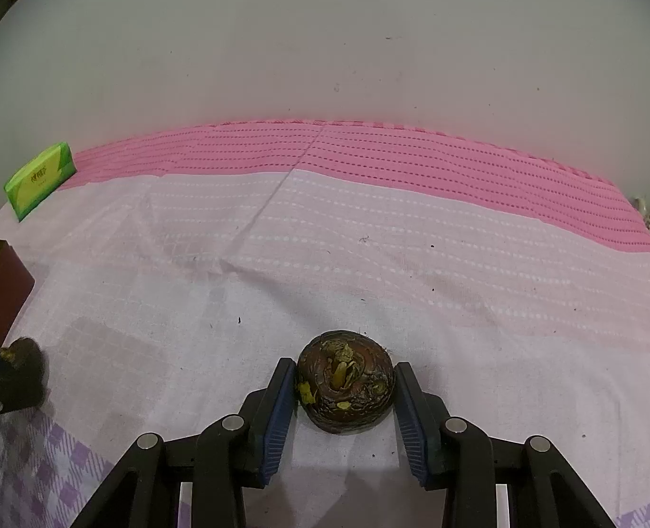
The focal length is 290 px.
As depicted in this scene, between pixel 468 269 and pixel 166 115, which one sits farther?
pixel 166 115

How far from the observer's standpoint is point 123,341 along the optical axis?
13.3cm

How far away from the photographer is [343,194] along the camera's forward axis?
0.23 metres

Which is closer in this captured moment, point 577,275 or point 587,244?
point 577,275

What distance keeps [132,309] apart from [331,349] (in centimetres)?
12.7

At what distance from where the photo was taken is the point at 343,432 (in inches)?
4.06

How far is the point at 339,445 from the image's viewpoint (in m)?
0.10

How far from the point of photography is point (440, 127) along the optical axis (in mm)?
330

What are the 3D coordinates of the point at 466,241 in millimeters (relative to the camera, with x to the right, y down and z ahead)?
(99, -18, 189)

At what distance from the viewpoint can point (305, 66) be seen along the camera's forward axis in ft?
1.02

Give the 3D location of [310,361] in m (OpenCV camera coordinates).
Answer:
(-0.006, 0.037, 0.107)

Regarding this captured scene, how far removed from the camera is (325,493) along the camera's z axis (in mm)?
86

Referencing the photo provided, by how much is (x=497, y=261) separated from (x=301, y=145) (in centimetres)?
22.4

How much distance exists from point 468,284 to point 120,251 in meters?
0.25

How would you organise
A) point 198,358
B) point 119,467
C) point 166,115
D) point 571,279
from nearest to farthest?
1. point 119,467
2. point 198,358
3. point 571,279
4. point 166,115

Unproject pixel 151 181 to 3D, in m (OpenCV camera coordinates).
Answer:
(-0.186, -0.092, 0.265)

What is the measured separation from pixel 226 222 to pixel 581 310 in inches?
10.38

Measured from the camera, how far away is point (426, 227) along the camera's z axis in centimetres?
19.8

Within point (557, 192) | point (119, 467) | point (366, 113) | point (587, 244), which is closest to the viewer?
point (119, 467)

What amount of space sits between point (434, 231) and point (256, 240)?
12.2 cm

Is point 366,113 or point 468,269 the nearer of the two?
point 468,269

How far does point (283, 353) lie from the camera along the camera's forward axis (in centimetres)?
13.0

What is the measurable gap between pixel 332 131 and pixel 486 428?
0.33 metres
